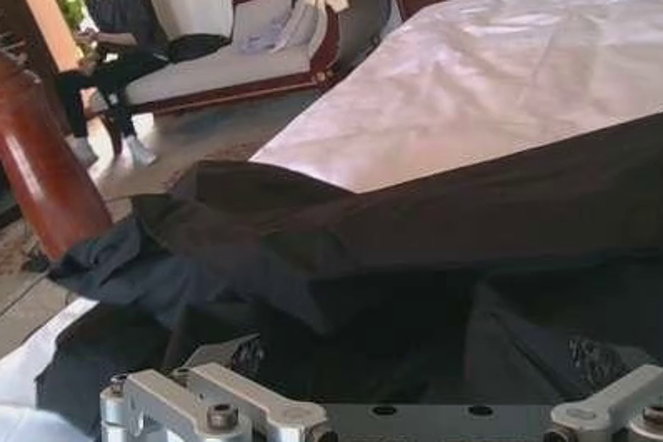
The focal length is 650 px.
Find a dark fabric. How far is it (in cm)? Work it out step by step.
Position in the image: (110, 77)
Endpoints: (107, 62), (128, 134)
Apparent size = sqrt((128 - 107)^2 + (134 - 62)^2) = 75 px
Physical size ≈ 42.1 cm
Depth = focal length * physical size / apparent size = 650 * 42.1 / 75 = 364.9 cm
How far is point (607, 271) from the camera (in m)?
0.324
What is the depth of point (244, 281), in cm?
33.8
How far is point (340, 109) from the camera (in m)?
1.076
